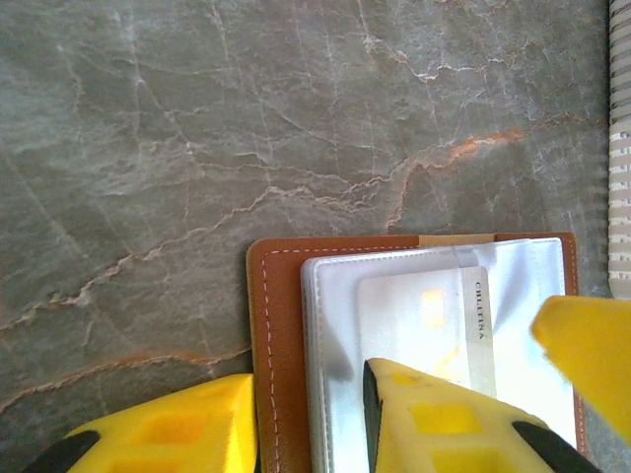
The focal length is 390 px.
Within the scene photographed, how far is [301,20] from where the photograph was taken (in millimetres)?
109

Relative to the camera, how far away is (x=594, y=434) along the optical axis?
18.9cm

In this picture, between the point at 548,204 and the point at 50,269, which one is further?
the point at 548,204

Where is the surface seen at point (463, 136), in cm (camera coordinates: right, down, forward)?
(5.8, -3.8, 14.7)

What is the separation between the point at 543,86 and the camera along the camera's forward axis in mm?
184

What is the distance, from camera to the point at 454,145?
14.3 centimetres

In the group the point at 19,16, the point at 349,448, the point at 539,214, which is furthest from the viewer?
the point at 539,214

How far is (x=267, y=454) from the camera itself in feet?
0.290

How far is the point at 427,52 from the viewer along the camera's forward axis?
13.8cm

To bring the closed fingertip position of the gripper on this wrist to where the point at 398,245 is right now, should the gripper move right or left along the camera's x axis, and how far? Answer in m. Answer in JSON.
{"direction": "right", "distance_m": 0.026}

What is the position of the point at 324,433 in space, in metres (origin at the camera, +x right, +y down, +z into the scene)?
(0.003, 0.047, 0.093)

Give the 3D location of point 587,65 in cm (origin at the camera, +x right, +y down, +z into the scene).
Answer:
(15.3, -9.5, 21.3)

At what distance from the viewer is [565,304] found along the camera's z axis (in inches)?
4.25

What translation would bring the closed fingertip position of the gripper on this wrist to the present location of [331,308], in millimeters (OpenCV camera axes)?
(4, -17, 1)

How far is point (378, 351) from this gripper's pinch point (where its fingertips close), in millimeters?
19

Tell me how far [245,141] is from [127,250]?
0.126 feet

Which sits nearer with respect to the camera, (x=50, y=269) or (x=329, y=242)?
(x=50, y=269)

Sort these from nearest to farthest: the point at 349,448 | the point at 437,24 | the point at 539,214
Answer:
the point at 349,448 → the point at 437,24 → the point at 539,214

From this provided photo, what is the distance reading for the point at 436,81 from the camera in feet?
0.460

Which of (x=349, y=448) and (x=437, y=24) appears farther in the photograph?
(x=437, y=24)

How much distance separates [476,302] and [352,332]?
51mm

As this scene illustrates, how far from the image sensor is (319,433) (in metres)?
0.093

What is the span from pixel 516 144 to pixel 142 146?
152mm

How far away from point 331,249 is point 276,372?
0.034m

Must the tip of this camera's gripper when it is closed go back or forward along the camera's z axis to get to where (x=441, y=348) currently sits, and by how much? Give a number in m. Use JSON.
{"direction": "forward", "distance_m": 0.021}

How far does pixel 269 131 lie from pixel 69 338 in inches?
2.56

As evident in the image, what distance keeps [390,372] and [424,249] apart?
43mm
